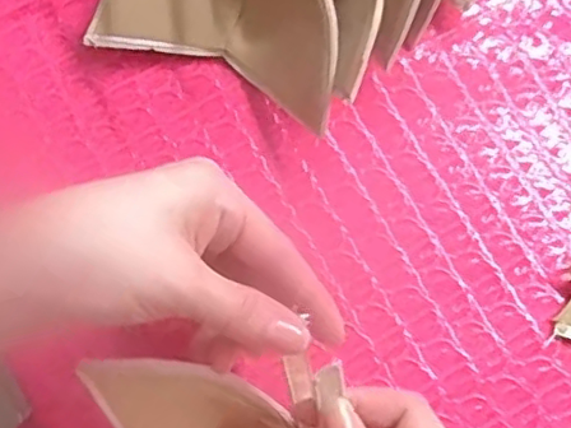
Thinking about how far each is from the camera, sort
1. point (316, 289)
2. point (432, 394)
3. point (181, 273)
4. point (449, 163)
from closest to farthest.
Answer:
point (181, 273), point (316, 289), point (432, 394), point (449, 163)

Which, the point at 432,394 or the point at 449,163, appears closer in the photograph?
the point at 432,394

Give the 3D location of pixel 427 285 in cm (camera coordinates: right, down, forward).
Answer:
(6.2, 3.2, 32.3)

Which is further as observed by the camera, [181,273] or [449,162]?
[449,162]

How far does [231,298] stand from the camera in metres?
0.235

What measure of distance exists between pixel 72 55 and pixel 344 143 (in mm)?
137

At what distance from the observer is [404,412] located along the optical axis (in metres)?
0.245

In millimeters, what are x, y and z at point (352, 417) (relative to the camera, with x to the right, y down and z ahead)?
(22, 69, 243)

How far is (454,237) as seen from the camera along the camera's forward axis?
32.9cm

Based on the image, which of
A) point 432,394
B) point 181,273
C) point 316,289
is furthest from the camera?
point 432,394

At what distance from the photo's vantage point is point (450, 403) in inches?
12.14

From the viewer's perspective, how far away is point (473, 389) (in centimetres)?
31.1

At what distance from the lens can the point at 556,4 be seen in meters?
0.365

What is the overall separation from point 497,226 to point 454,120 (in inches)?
2.09

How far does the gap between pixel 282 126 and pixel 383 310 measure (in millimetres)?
96

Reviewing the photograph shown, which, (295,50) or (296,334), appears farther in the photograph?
(295,50)

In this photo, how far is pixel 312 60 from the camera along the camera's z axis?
311 millimetres

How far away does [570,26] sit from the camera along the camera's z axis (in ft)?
1.184

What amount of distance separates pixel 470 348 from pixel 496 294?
2.7 cm

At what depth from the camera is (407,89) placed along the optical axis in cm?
34.6

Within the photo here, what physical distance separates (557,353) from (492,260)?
1.86 inches

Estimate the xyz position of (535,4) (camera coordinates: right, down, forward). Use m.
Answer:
(0.119, -0.101, 0.365)

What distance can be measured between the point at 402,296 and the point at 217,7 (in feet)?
0.512
